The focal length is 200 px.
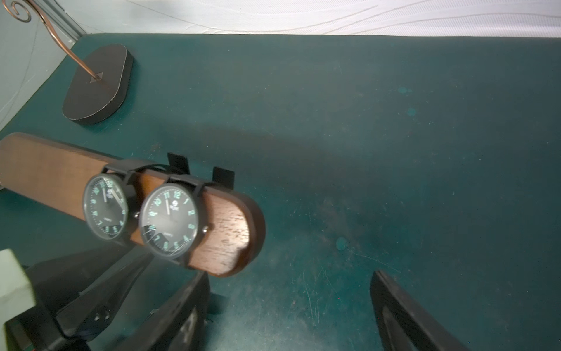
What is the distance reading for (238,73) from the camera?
16.15 inches

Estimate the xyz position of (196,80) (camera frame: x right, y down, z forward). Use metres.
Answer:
(-0.194, -0.180, 0.419)

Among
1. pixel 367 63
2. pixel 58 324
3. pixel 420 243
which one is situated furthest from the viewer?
pixel 367 63

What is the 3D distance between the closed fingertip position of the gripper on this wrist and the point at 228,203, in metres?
0.053

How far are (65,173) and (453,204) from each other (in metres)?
0.392

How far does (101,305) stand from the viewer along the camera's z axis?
0.180m

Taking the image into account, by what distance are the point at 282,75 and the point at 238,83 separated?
89 millimetres

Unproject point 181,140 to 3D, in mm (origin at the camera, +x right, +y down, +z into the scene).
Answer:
(-190, -52, 356)

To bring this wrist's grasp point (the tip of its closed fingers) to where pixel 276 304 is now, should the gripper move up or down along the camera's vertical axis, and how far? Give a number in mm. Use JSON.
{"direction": "down", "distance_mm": 95}

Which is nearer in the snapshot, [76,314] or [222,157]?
[76,314]

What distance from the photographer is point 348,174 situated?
0.285 m

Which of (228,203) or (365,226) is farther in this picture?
(365,226)

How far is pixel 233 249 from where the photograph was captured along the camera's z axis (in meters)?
0.114

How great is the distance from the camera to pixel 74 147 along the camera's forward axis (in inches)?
6.06

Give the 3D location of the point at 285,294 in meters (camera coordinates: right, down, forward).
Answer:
(-0.002, 0.137, 0.234)

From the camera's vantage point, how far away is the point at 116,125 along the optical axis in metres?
0.397

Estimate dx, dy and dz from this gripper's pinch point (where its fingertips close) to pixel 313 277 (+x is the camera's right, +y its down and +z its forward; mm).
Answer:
(31, 68, 142)

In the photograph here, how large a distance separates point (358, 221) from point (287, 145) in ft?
0.492

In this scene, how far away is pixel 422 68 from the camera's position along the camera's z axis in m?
0.346

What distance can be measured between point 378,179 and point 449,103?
0.173m

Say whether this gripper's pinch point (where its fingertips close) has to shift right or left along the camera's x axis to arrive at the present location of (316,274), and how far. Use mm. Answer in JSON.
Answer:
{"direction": "right", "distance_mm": 36}

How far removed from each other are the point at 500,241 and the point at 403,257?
0.111m

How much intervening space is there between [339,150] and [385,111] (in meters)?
0.100

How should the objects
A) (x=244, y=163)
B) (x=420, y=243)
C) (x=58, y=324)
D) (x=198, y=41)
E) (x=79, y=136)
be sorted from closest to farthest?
(x=58, y=324), (x=420, y=243), (x=244, y=163), (x=79, y=136), (x=198, y=41)

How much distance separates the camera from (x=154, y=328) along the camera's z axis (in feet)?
0.200

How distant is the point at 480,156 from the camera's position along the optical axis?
0.270 metres

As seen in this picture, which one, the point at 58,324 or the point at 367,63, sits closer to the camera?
the point at 58,324
